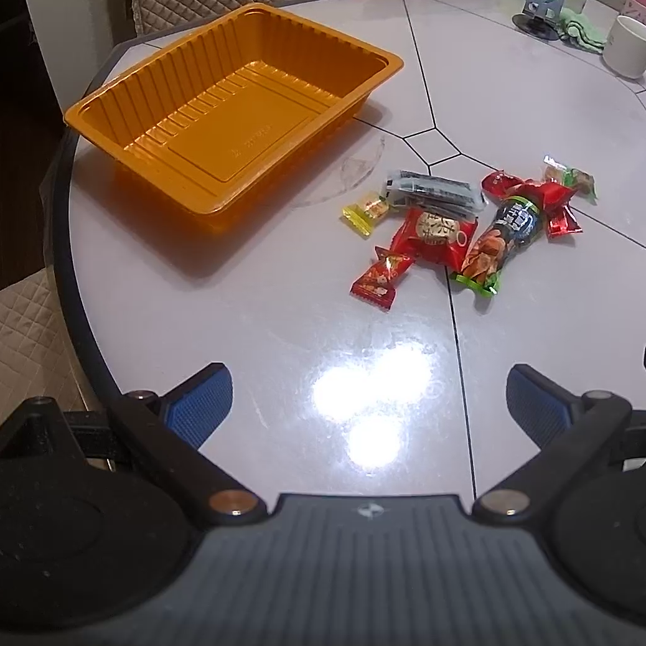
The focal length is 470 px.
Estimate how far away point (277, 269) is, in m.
0.368
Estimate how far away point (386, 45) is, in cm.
59.0
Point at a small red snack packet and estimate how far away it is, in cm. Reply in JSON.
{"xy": [376, 285], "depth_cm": 35.7}
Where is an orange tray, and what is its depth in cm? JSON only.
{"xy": [220, 107], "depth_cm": 46.8}
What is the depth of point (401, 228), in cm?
39.4
